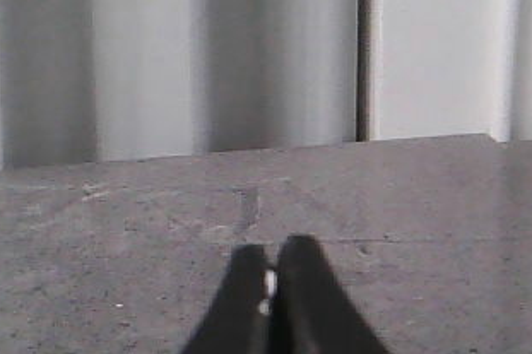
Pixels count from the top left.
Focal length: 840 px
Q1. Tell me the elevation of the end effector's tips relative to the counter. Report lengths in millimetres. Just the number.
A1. 213

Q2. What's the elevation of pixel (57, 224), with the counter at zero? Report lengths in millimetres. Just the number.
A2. 0

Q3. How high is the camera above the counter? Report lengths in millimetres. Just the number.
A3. 275

